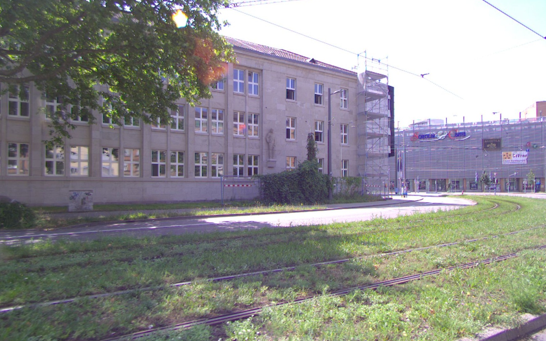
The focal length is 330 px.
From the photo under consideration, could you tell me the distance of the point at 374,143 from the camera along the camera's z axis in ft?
112

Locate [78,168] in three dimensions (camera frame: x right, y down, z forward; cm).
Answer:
(-1309, -16, 2226)

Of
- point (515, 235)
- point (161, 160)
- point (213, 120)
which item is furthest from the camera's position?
point (213, 120)

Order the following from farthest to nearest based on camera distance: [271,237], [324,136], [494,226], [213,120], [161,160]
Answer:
[324,136] > [213,120] > [161,160] > [494,226] > [271,237]

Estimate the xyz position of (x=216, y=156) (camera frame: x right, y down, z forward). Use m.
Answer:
(-4.63, -1.09, 27.38)

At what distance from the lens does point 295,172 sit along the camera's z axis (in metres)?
24.6

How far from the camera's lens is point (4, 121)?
20134mm

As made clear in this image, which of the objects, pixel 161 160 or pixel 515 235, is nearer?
pixel 515 235

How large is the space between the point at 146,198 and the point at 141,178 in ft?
4.56

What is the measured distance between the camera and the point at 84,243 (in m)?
7.49

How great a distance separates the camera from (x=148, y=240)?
8.00m

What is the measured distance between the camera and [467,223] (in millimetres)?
11968

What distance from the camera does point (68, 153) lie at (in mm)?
21920

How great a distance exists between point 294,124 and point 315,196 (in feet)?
27.3

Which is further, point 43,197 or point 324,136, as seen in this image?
point 324,136

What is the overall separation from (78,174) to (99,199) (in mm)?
2132

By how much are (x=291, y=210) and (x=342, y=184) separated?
15993 mm

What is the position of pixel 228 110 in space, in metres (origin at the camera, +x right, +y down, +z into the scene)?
(-3.66, -4.79, 27.58)

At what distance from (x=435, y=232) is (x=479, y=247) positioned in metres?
2.28

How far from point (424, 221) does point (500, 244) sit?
16.3 ft

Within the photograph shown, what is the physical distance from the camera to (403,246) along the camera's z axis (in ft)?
24.6

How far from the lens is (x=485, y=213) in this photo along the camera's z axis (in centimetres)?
1683

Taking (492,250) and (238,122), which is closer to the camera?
(492,250)
